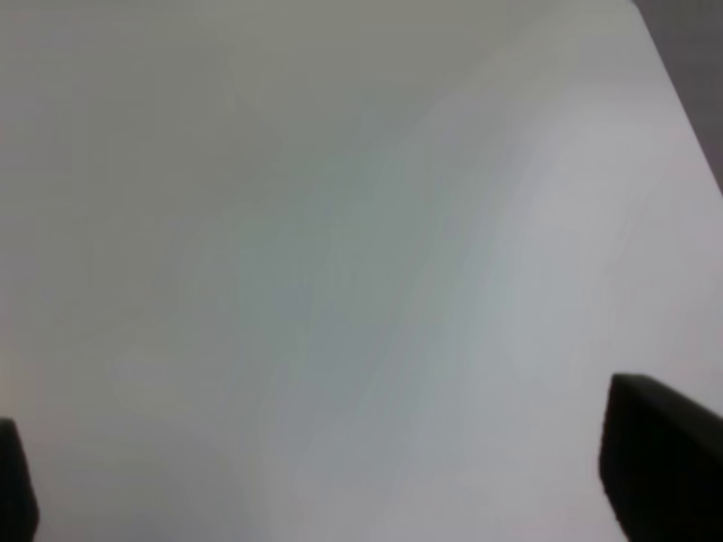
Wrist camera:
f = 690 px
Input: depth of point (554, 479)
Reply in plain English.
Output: Maybe 38.1cm.
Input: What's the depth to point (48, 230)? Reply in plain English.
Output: About 44.3cm from the camera.
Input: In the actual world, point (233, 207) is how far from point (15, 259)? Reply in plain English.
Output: roughly 13.6cm
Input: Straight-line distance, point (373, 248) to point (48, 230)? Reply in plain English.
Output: Straight line: 20.7cm.
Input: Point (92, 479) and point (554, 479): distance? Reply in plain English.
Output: Just about 24.5cm.
